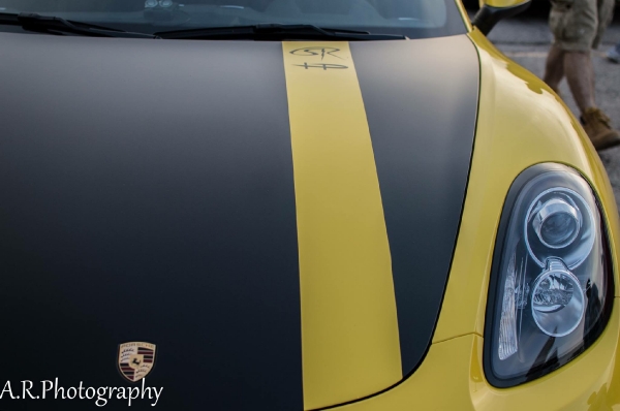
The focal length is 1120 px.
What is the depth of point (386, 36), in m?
2.483
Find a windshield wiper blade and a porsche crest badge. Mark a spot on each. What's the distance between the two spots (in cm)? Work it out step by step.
Windshield wiper blade: pixel (275, 32), depth ≈ 243.7 cm
Porsche crest badge: pixel (135, 359), depth ≈ 171.9 cm
Difference across the image ≈ 64.4 cm
Depth difference = 243.7 - 171.9 = 71.8 cm
Straight-line distance = √(difference across the image² + depth difference²) = √(64.4² + 71.8²) = 96.4 cm
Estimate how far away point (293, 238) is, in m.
1.885
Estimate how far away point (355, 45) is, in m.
2.424
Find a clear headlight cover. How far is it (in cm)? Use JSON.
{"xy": [547, 276], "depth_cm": 187.4}
